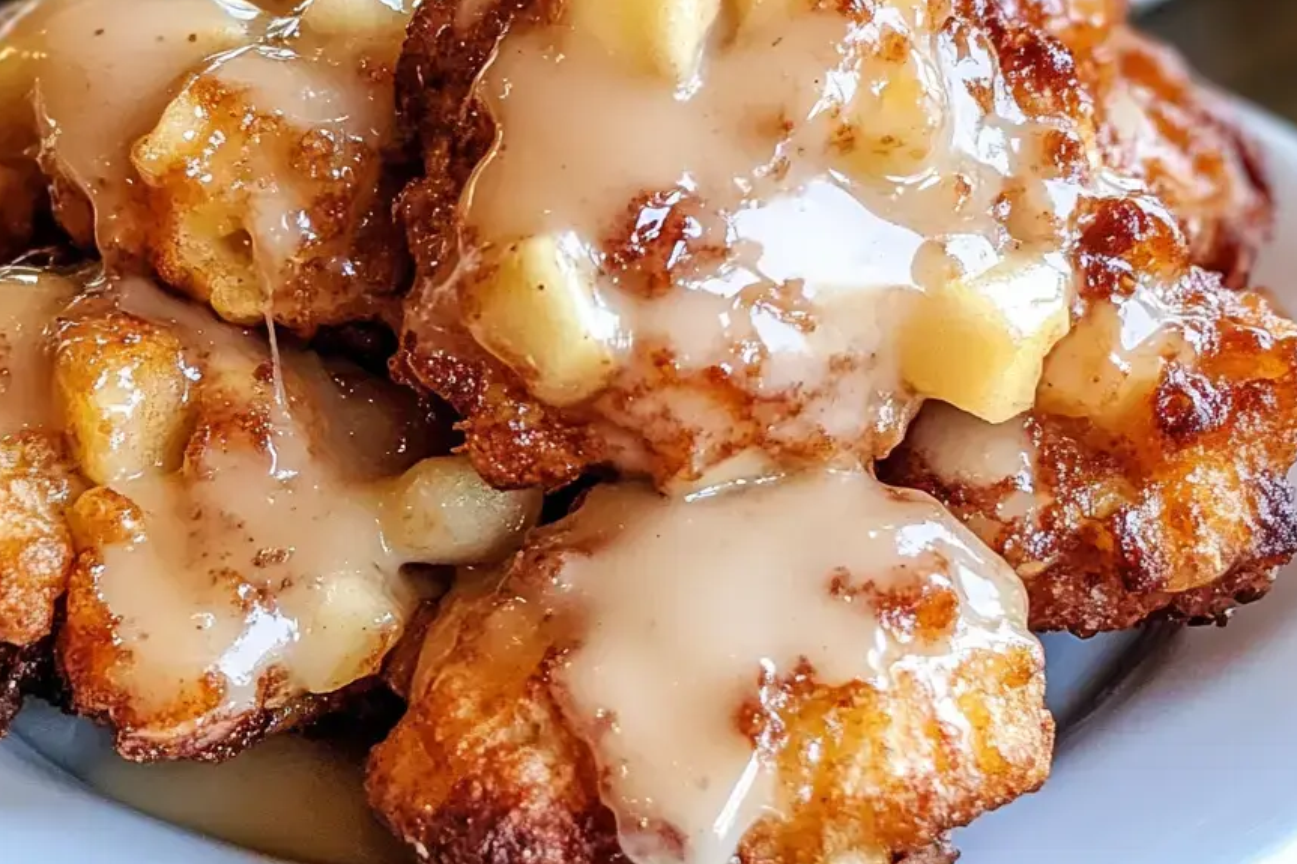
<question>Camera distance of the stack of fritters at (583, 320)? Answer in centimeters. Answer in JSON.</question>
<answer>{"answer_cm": 26.3}</answer>
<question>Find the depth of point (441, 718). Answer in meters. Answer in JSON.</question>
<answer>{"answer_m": 0.266}</answer>
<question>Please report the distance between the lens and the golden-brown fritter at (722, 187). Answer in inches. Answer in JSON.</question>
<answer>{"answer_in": 10.5}</answer>
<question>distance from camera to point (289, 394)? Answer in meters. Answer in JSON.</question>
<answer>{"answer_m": 0.287}</answer>
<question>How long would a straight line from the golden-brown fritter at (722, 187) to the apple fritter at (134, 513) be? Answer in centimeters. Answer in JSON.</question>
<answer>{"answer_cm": 6.5}</answer>
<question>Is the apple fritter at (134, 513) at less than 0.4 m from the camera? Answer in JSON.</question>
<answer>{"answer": true}</answer>
